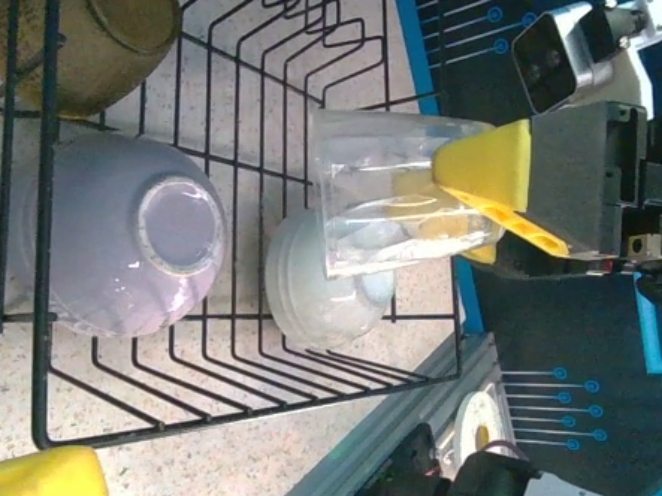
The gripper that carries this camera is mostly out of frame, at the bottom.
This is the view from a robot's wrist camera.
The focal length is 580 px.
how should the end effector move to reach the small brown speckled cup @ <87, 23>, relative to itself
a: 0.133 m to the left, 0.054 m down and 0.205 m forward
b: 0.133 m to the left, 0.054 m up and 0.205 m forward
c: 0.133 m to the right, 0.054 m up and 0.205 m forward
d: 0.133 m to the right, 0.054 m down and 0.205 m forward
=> b
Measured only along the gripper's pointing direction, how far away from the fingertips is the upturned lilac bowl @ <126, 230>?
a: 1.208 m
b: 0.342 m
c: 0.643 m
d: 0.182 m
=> d
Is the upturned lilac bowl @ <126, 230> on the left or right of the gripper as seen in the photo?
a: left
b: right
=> a
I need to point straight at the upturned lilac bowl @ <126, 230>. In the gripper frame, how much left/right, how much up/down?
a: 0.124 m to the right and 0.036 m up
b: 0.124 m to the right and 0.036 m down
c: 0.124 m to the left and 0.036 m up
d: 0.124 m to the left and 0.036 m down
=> d
